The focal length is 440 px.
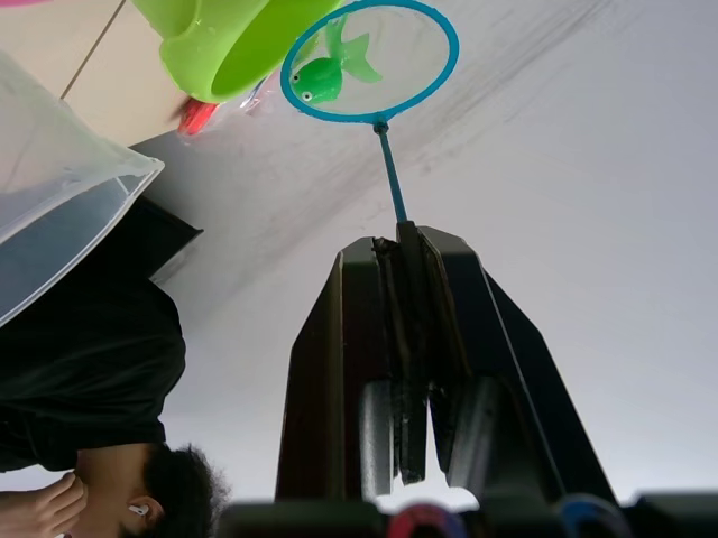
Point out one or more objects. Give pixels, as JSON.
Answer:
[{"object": "small blue-rimmed mesh net", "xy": [370, 58]}]

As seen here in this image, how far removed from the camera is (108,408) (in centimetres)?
82.0

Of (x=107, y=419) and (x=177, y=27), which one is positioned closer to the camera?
(x=177, y=27)

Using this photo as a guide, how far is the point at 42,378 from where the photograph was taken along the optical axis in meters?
0.756

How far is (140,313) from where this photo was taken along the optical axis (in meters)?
0.858

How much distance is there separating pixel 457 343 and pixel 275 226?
3.027 ft

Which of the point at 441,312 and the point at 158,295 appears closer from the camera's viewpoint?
the point at 441,312

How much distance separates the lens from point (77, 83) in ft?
1.122

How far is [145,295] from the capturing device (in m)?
0.886

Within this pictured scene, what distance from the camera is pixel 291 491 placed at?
0.203 ft

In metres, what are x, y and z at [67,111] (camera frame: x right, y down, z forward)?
(-0.098, -0.052, 0.146)

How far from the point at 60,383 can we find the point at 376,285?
35.83 inches

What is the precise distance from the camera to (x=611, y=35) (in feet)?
2.228

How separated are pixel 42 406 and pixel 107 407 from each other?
0.105m

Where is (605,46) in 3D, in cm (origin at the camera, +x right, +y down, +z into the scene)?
(38.8, -34.5, 68.5)

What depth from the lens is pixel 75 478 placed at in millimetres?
752

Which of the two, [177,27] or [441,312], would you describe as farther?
[177,27]
